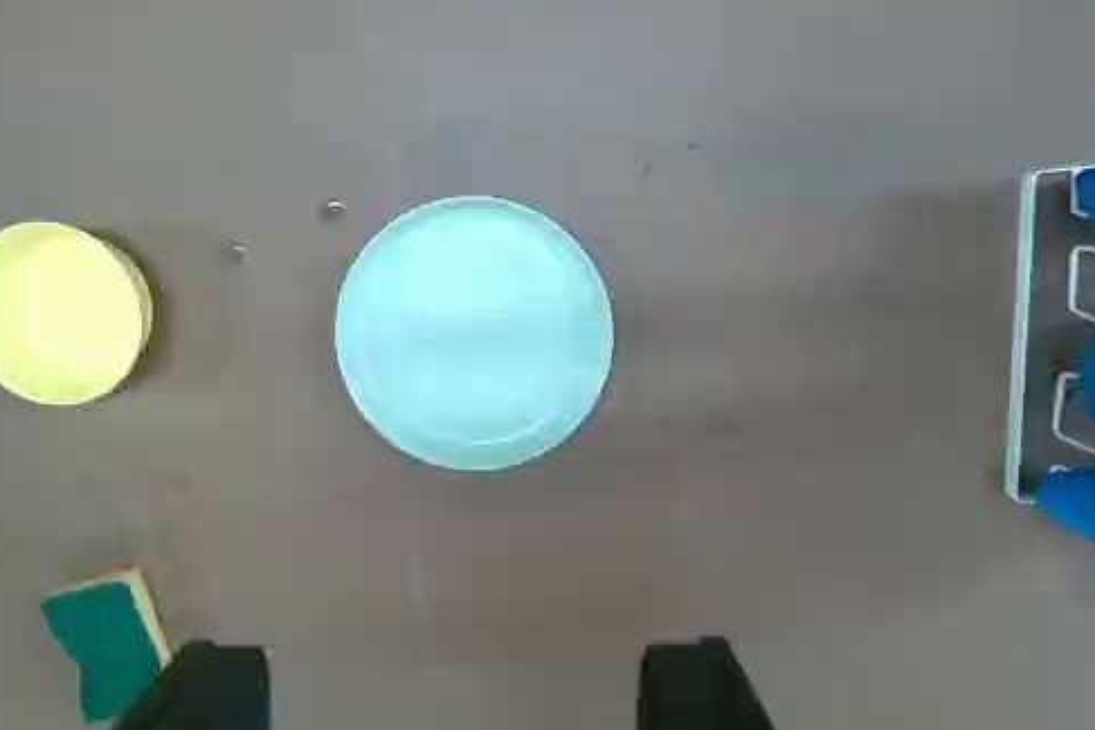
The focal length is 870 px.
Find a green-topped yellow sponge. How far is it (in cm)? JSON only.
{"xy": [102, 641], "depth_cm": 62.4}
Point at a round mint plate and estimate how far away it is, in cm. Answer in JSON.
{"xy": [475, 331], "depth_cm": 59.0}
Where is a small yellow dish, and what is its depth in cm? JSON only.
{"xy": [57, 313], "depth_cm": 59.1}
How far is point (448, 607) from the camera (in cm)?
64.1
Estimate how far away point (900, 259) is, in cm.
57.6
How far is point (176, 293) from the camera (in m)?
0.593
